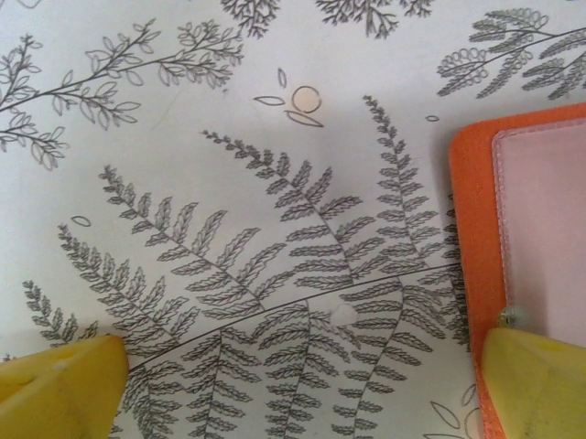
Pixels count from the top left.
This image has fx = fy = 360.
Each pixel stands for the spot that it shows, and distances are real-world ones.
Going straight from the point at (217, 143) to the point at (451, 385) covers 9.1 cm.
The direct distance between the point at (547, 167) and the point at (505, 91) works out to 2.3 cm.
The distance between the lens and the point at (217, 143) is 9.4 cm.
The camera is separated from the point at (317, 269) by 9.5 cm.
